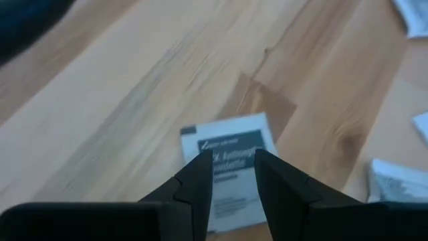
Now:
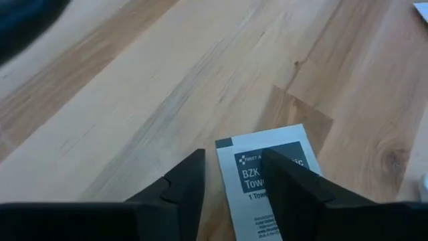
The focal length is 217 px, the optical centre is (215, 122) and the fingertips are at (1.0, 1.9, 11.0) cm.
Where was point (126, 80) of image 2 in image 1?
[99, 66]
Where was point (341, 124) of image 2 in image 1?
[303, 110]
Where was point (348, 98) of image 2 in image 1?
[313, 85]
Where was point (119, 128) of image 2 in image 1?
[92, 112]
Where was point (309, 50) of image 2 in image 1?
[279, 37]
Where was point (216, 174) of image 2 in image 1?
[178, 159]
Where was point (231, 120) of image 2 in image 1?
[198, 105]
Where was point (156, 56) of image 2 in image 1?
[130, 42]
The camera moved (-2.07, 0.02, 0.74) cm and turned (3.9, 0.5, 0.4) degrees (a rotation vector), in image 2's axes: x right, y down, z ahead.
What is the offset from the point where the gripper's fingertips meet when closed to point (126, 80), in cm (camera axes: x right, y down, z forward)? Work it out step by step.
In image 1: (99, 66)
Lens distortion: small
With the camera's turn undone = (99, 66) rotated by (-3.9, -0.5, -0.4) degrees = (98, 82)
Shift in x = 98 - 126 = -28 px
Pixels from centre = 98 - 215 = -117 px
Depth = (focal length · move right - pixels from centre · move ahead) / shift = (217 · (-2.07) - (-117) · 0.74) / (-28) = (-449.19 - (-86.58)) / (-28) = -362.61 / (-28) = 13.0 cm
Right of the camera = (x - centre x) · depth / focal length = (126 - 215) · 13.0 / 217 = -5.3 cm
Down from the camera = (y - centre y) · depth / focal length = (80 - 122) · 13.0 / 217 = -2.5 cm
From the fingertips = (right, down, depth) - fingertips = (-5.3, -2.5, 13.0) - (1.0, 1.9, 11.0) = (-6.3, -4.4, 2.0) cm
Would the fingertips close on that exact spot? no
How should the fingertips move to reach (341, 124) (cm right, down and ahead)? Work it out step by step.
In image 1: (303, 110)
Lens distortion: small
With the camera's turn undone = (303, 110) rotated by (-3.9, -0.5, -0.4) degrees = (301, 124)
Shift in x = 301 - 341 = -40 px
Pixels from centre = 301 - 215 = 86 px
Depth = (focal length · move right - pixels from centre · move ahead) / shift = (217 · (-2.07) - 86 · 0.74) / (-40) = (-449.19 - 63.64) / (-40) = -512.83 / (-40) = 12.8 cm
Right of the camera = (x - centre x) · depth / focal length = (341 - 215) · 12.8 / 217 = 7.4 cm
Down from the camera = (y - centre y) · depth / focal length = (124 - 122) · 12.8 / 217 = 0.1 cm
From the fingertips = (right, down, depth) - fingertips = (7.4, 0.1, 12.8) - (1.0, 1.9, 11.0) = (6.4, -1.8, 1.8) cm
Would the fingertips close on that exact spot? no
